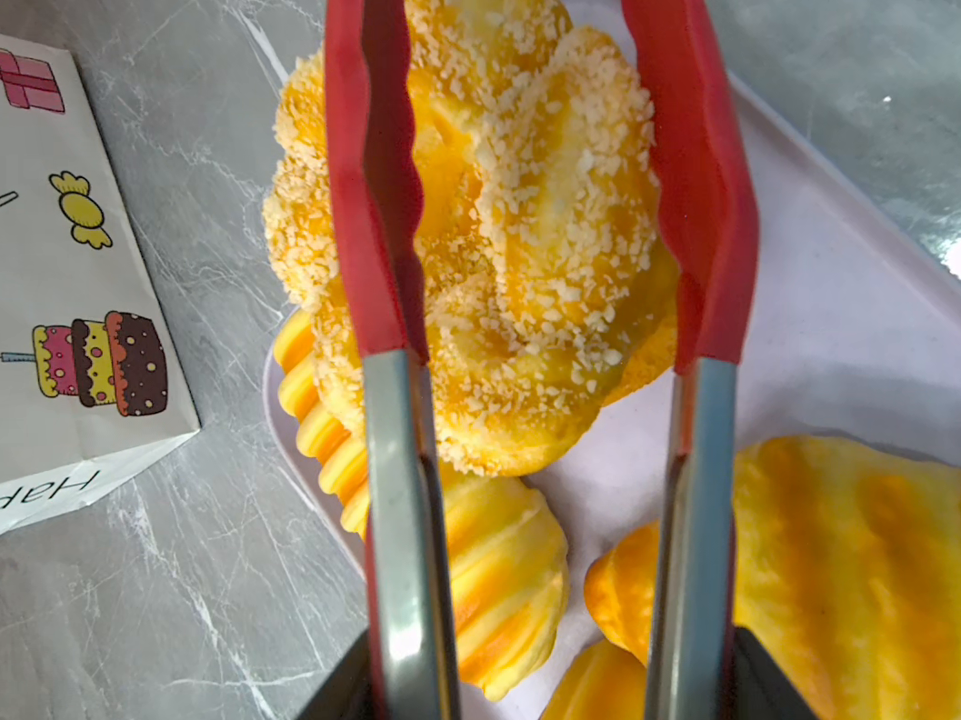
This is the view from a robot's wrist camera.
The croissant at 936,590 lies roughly 3.8 inches from the fingertips.
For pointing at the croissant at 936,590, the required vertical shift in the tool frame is down.
